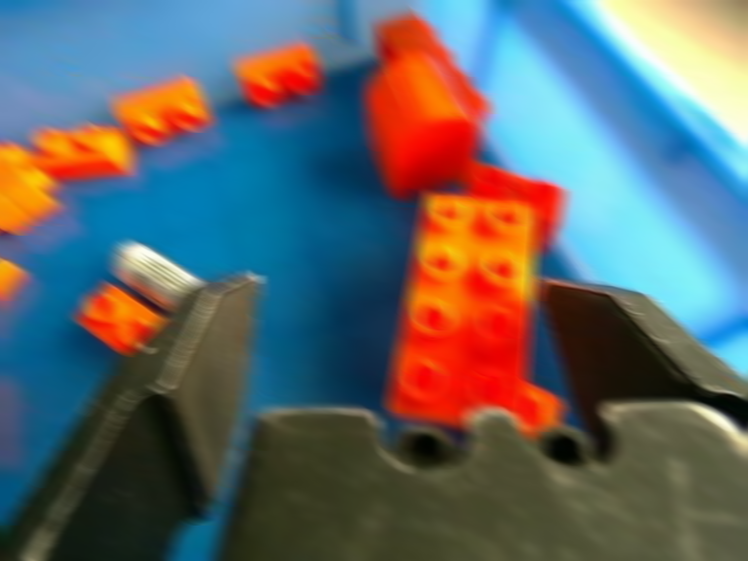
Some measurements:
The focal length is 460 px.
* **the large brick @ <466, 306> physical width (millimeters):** 27
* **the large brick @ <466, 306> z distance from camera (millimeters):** 106
